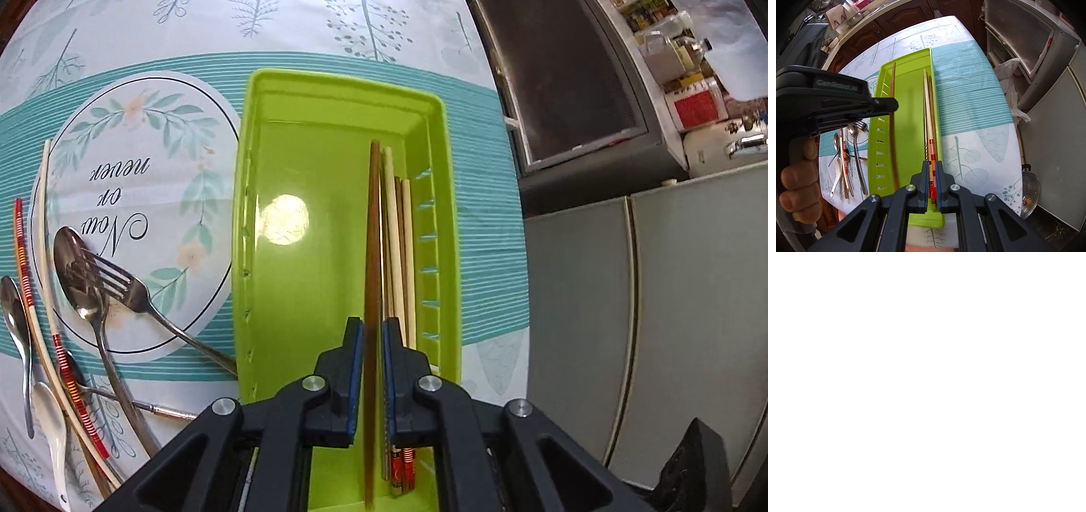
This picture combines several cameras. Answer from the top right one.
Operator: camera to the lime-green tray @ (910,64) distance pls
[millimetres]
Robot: 221 mm.
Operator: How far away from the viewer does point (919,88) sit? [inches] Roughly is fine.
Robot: 9 in.
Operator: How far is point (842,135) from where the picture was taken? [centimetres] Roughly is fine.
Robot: 28 cm.
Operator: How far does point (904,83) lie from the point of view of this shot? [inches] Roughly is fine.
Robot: 9 in.
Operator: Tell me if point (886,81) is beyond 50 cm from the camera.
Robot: No.
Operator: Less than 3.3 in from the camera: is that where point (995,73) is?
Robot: No.
